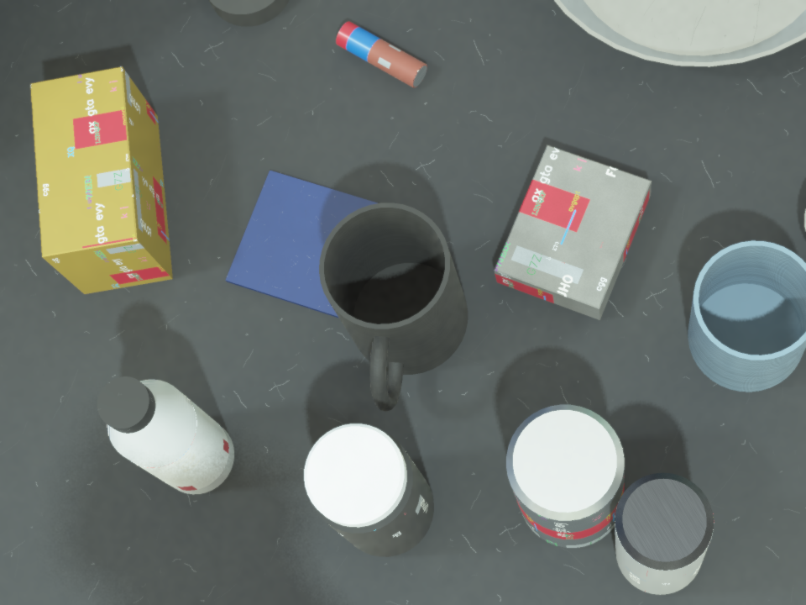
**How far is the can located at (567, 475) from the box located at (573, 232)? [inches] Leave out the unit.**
8

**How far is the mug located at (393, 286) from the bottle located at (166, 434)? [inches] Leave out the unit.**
8

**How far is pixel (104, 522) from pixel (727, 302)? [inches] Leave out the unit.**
17

